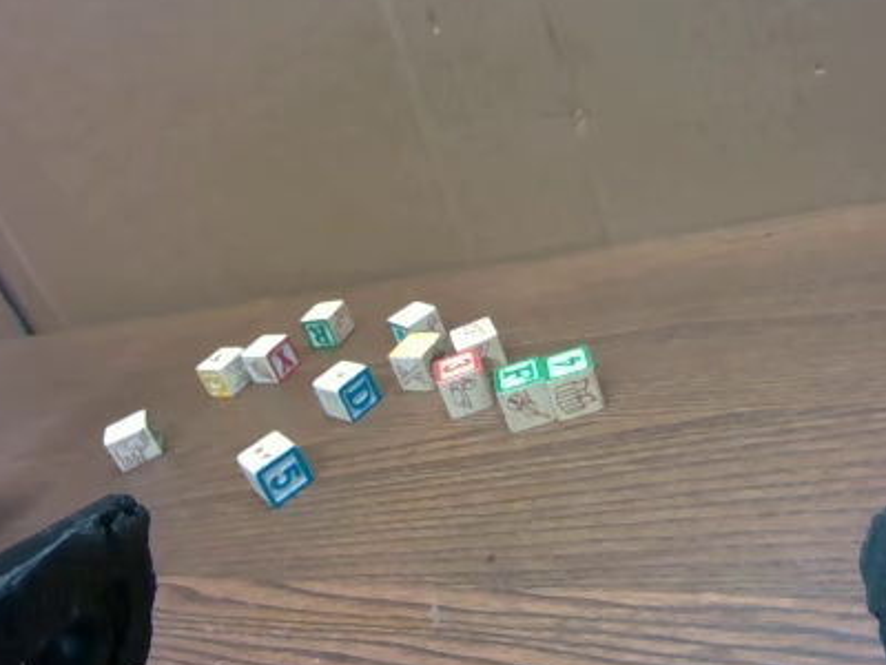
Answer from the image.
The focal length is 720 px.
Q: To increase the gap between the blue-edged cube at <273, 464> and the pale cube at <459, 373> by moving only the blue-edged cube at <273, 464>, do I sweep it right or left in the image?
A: Left.
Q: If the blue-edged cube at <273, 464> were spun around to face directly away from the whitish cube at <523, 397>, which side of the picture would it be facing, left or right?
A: Left.
